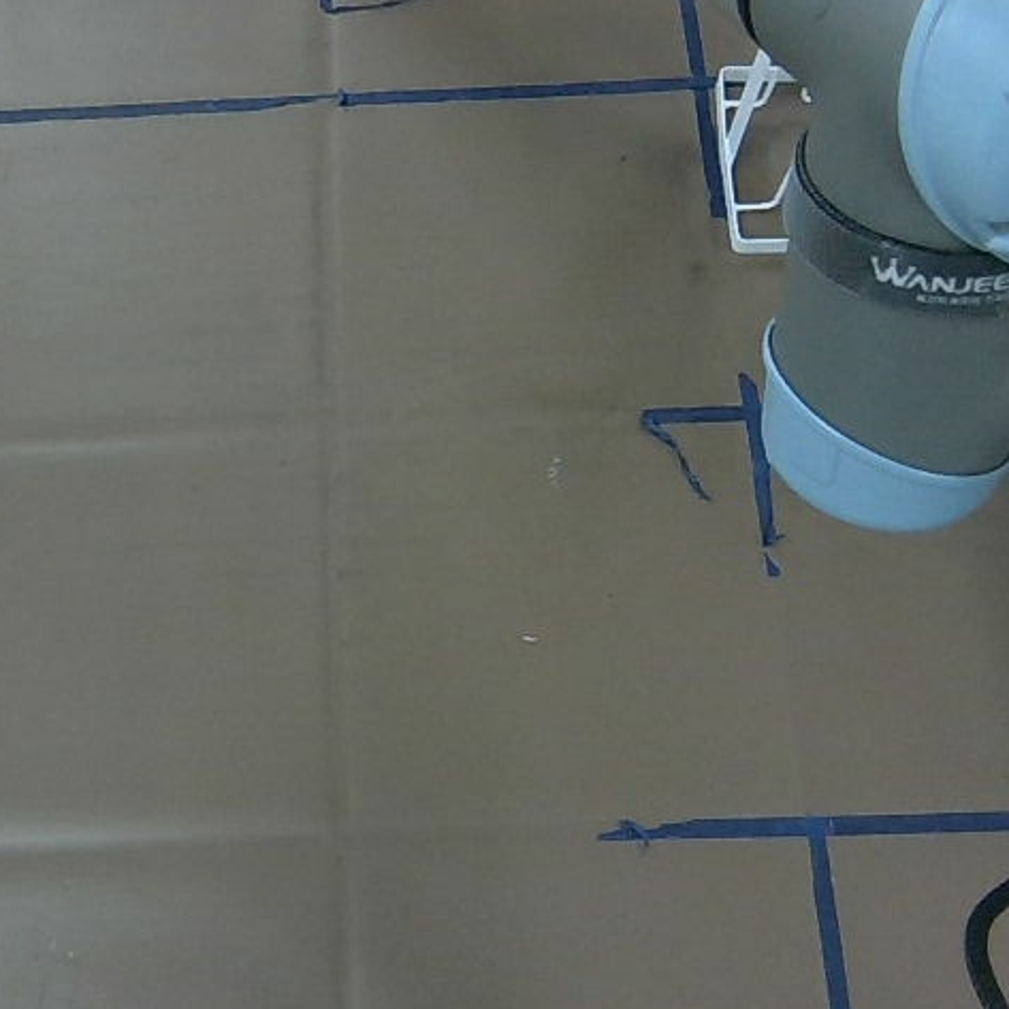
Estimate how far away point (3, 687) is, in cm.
83.1
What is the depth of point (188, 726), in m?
0.811
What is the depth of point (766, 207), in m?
0.929
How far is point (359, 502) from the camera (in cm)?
86.3
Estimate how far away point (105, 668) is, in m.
0.830
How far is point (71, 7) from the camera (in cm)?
103.3
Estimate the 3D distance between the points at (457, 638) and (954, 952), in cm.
29.4
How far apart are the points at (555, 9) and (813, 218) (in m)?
0.646
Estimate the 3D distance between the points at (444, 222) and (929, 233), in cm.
57.9
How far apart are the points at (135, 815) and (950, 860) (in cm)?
42.3
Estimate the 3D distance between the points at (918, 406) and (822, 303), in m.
0.040
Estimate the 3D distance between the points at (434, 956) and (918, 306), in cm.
48.2
